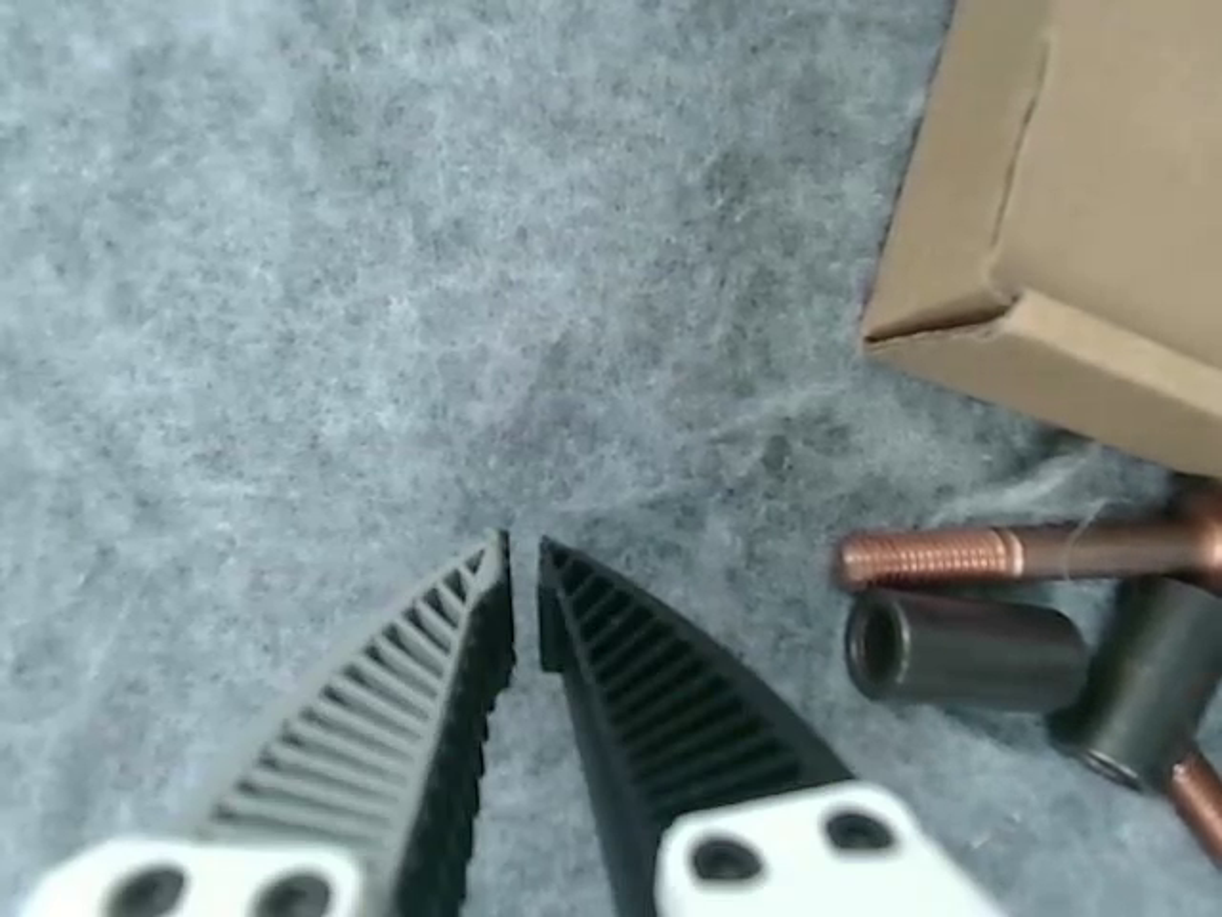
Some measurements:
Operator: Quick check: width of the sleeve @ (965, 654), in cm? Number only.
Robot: 1.7
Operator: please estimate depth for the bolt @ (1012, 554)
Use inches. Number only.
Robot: 5.6
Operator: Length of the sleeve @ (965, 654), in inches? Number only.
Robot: 1.5
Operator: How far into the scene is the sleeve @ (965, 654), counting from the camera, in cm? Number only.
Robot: 13.4
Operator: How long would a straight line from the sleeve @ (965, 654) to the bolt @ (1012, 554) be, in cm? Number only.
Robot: 2.1
